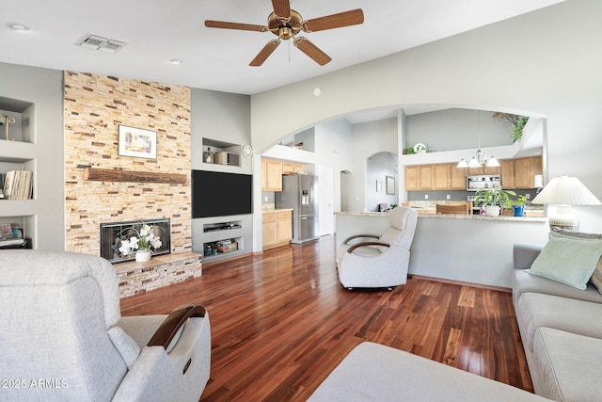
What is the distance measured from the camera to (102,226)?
374cm

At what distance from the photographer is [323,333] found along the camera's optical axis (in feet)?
7.82

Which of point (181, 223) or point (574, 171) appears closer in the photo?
point (574, 171)

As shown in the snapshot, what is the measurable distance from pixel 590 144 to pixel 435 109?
5.18 m

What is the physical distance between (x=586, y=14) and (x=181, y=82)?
517 centimetres

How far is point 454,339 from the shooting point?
89.4 inches

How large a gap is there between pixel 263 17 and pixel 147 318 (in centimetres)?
303

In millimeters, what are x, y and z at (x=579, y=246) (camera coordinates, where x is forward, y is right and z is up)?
(2232, 2260, -366)

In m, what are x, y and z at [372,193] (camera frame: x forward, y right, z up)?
(9.34, 2.41, 0.26)

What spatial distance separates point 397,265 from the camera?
11.4 ft

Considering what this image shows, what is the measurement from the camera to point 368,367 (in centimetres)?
120

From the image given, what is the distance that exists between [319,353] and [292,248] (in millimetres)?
4436

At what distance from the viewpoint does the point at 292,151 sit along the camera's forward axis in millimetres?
7016

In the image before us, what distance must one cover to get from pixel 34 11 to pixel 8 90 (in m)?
1.31

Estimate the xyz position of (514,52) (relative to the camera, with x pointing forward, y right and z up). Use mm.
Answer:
(3287, 2554, 1774)

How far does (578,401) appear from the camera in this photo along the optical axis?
1.00 m

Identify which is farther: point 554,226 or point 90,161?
point 90,161

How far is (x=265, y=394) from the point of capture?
165cm

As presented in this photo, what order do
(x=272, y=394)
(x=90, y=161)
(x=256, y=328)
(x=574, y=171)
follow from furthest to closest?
1. (x=90, y=161)
2. (x=574, y=171)
3. (x=256, y=328)
4. (x=272, y=394)

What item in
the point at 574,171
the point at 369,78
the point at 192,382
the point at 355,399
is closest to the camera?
the point at 355,399

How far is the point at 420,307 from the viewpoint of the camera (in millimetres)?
2928

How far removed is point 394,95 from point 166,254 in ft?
13.9

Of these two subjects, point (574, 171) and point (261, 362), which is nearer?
point (261, 362)
